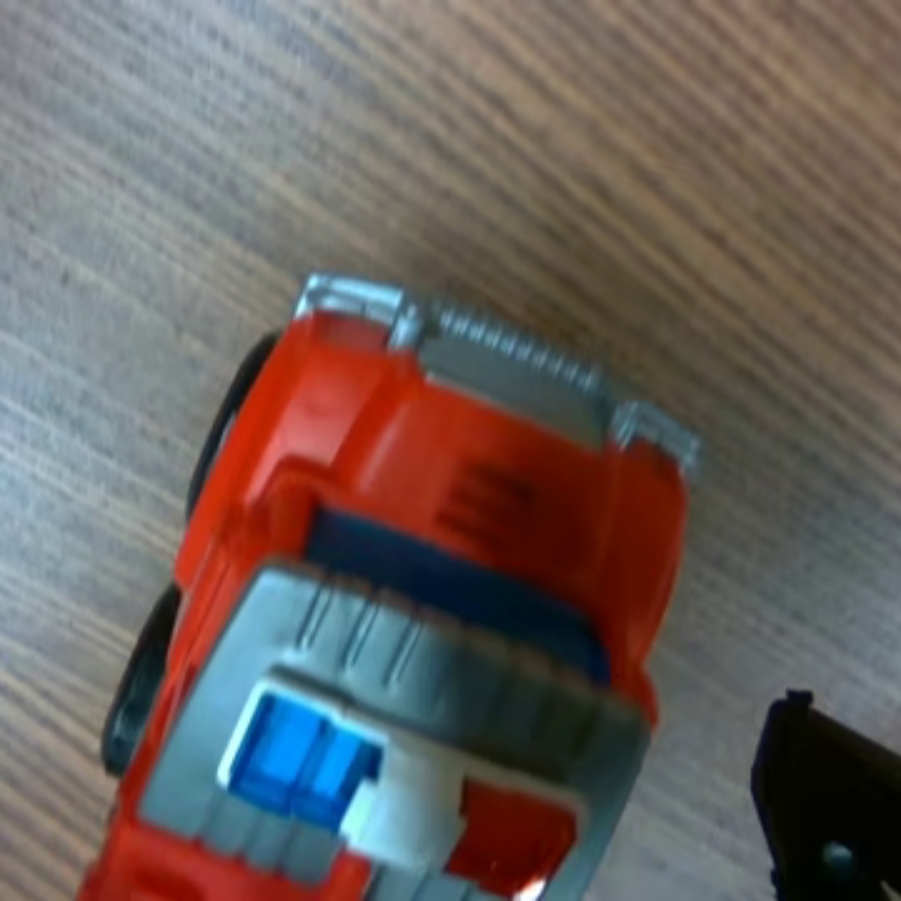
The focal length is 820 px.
**Teleop check: in the wrist view, should I jog up or down to line up with the red car located at column 384, row 714, and how far (inches)? Round it.**
1 inch up in the tool frame.

**distance camera the red car located at column 384, row 714
Give it in inches. Round it.**
3 inches.

